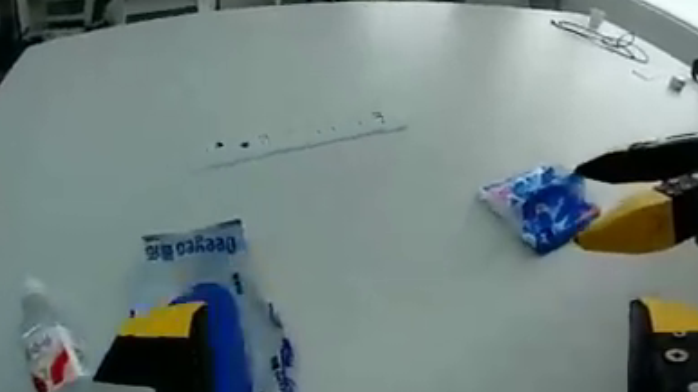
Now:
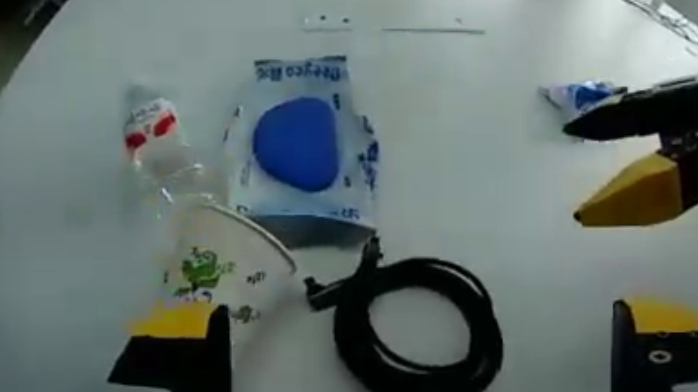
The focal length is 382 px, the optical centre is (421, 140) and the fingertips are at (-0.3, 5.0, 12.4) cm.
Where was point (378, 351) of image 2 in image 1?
out of view
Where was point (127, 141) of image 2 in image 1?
[32, 379]
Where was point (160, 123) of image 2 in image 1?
[54, 365]
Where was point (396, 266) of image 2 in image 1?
out of view
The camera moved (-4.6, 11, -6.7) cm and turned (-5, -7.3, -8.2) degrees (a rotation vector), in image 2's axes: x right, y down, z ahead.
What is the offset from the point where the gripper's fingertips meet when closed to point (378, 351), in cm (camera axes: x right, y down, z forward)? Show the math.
In image 1: out of view, so can't triangulate
Depth ≈ 20.0 cm
Right of the camera ≈ -2.5 cm
Down from the camera ≈ 12.5 cm
Offset = (right, down, depth) - fingertips = (-2.5, 12.5, 20.0) - (-0.3, 5.0, 12.4) = (-2.2, 7.5, 7.6) cm
Between the fingers? no
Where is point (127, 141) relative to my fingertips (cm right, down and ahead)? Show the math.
In image 1: (32, 379)
Lens distortion: too large to triangulate
Depth ≈ 21.7 cm
Right of the camera ≈ -21.4 cm
Down from the camera ≈ 0.1 cm
Offset = (right, down, depth) - fingertips = (-21.4, 0.1, 21.7) - (-0.3, 5.0, 12.4) = (-21.1, -4.9, 9.3) cm
Between the fingers? no
